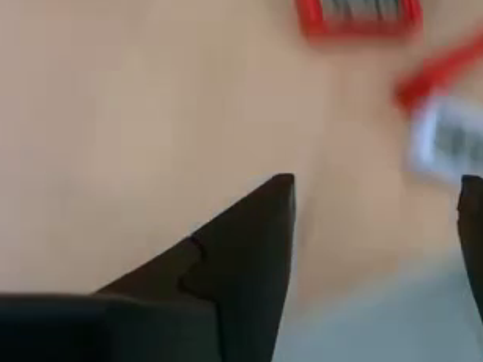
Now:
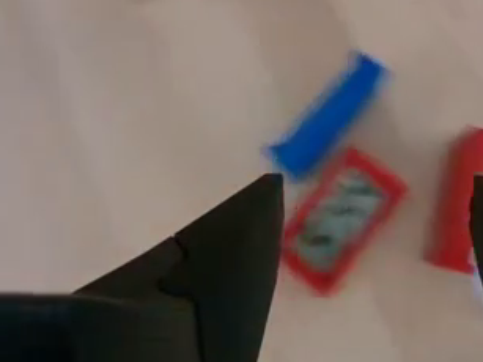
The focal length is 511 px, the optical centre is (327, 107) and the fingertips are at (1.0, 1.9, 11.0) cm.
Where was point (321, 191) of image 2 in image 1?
out of view
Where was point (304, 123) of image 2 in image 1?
out of view
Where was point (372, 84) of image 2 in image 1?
out of view
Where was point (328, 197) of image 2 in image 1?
out of view
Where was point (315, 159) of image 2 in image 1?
out of view
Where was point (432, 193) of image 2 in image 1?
[432, 48]
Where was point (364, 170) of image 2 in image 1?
out of view
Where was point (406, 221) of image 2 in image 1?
[401, 49]
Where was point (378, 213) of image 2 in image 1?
[388, 23]
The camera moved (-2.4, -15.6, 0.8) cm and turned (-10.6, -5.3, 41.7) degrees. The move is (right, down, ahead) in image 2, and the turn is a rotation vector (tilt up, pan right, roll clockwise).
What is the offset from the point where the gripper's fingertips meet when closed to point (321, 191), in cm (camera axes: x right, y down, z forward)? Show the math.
Same point in image 1: out of view, so can't triangulate
Depth by eye ≈ 23.6 cm
Right of the camera = (x - centre x) × depth / focal length = (321 - 327) × 23.6 / 511 = -0.3 cm
Down from the camera = (y - centre y) × depth / focal length = (191 - 107) × 23.6 / 511 = 3.9 cm
From the fingertips = (right, down, depth) - fingertips = (-0.3, 3.9, 23.6) - (1.0, 1.9, 11.0) = (-1.3, 2.0, 12.6) cm
Between the fingers? no
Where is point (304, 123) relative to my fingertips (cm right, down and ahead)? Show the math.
Same point in image 1: out of view, so can't triangulate
Depth by eye ≈ 22.1 cm
Right of the camera = (x - centre x) × depth / focal length = (304 - 327) × 22.1 / 511 = -1.0 cm
Down from the camera = (y - centre y) × depth / focal length = (123 - 107) × 22.1 / 511 = 0.7 cm
From the fingertips = (right, down, depth) - fingertips = (-1.0, 0.7, 22.1) - (1.0, 1.9, 11.0) = (-2.0, -1.2, 11.1) cm
Between the fingers? no
